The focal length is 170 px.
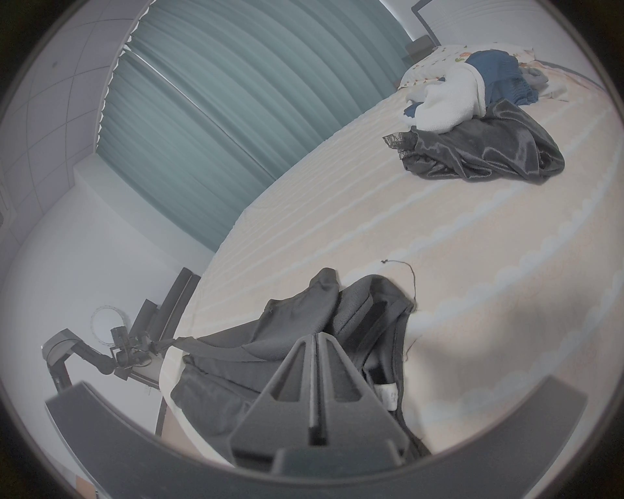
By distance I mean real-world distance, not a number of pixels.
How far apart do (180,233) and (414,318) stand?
274.2 centimetres

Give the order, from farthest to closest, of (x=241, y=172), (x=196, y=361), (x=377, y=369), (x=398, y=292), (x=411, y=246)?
(x=241, y=172) > (x=196, y=361) > (x=411, y=246) > (x=398, y=292) > (x=377, y=369)

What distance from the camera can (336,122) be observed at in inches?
45.63

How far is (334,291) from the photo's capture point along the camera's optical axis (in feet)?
0.61

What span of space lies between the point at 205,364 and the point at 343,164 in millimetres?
634

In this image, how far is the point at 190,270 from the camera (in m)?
2.04

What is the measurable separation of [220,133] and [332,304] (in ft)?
5.72

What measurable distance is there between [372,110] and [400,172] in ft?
2.77

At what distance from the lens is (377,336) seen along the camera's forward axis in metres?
0.13

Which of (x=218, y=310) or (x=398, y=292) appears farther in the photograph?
(x=218, y=310)

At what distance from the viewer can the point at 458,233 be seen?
13.9 centimetres

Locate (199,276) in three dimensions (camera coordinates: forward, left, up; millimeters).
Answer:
(2056, 1560, -380)

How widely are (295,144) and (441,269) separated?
1518 millimetres

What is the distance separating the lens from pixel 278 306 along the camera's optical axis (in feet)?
0.82

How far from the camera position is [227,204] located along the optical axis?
1784 millimetres

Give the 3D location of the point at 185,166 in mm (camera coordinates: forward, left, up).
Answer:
(1428, 1351, 888)

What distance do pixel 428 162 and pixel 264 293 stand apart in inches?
14.30

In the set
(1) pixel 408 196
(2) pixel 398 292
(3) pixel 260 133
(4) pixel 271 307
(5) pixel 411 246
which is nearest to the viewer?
(2) pixel 398 292

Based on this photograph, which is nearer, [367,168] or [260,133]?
[367,168]

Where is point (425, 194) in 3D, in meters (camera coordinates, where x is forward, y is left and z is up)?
(0.196, -0.155, 0.074)

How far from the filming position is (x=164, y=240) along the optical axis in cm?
182.4

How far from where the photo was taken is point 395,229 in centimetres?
20.2

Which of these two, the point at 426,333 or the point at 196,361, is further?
the point at 196,361
